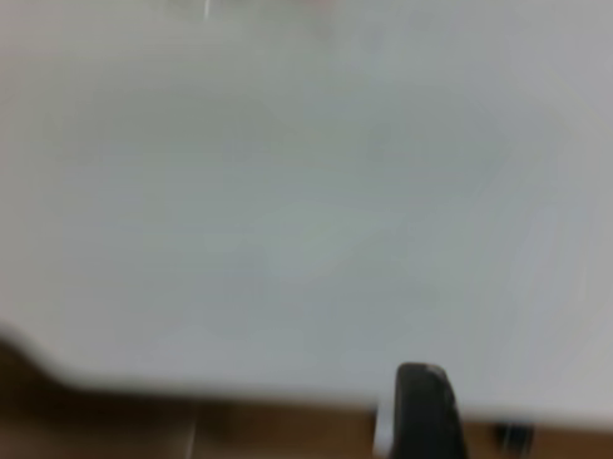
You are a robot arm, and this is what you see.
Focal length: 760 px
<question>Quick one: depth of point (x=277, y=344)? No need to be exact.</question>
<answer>About 44 cm.</answer>
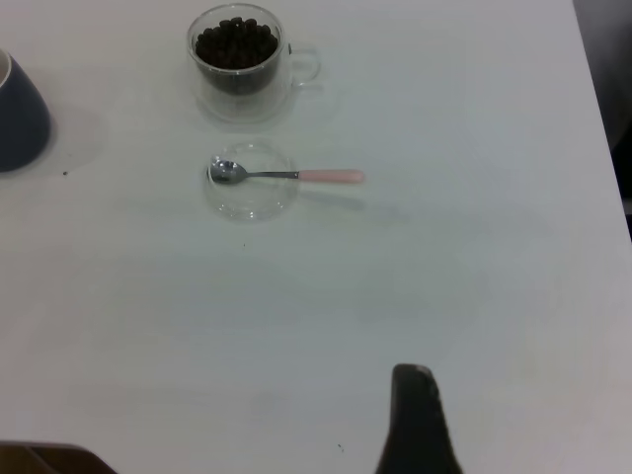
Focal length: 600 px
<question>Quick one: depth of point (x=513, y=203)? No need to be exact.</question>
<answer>About 54 cm.</answer>
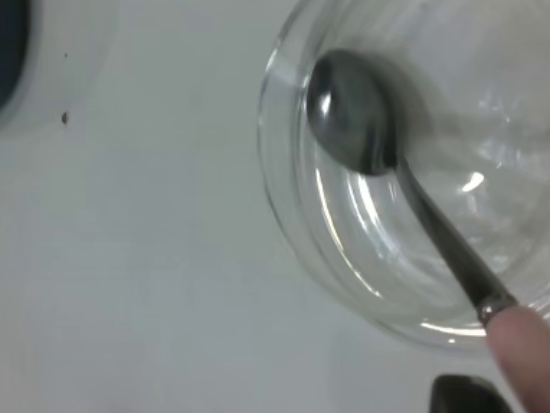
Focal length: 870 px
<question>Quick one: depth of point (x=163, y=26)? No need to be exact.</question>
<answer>About 26 cm.</answer>
